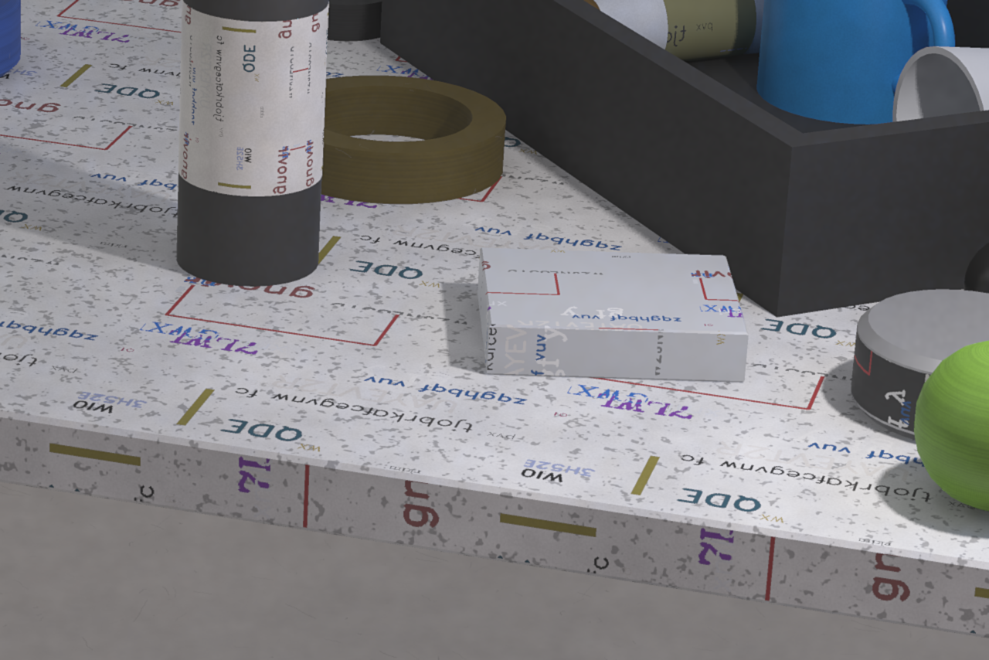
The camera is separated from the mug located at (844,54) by 174 centimeters.
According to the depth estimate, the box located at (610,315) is 146 centimeters from the camera.
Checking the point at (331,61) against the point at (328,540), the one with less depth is the point at (331,61).
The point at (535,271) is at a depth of 150 centimeters.
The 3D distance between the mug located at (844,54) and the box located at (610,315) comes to 33 centimeters.
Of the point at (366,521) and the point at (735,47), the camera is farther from the point at (735,47).
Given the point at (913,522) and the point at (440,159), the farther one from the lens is the point at (440,159).
